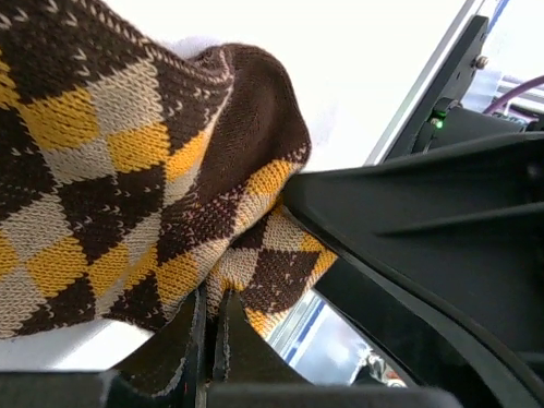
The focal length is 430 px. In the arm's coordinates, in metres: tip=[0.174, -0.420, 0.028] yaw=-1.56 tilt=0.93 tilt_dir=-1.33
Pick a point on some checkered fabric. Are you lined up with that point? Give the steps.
Checkered fabric: pixel (82, 172)
Where the gripper would land if it went straight down: (217, 296)
Offset right in the picture: about -0.035 m
Offset up in the picture: about 0.064 m
Picture right, in the arm's axes = (cos(yaw), sin(yaw)) = (cos(-1.56), sin(-1.56)) = (0.011, -1.000)
Picture up, in the arm's axes = (-sin(yaw), cos(yaw)) = (1.000, 0.011)
Move = offset right * picture right + offset up * picture up = -0.035 * (0.011, -1.000) + 0.064 * (1.000, 0.011) = (0.064, 0.036) m
Goal = tip + move = (0.174, -0.420) + (0.064, 0.036) = (0.238, -0.384) m
Distance to move = sqrt(0.064^2 + 0.036^2) = 0.073 m
Lined up (within 0.02 m)? 0.073 >= 0.02, so no
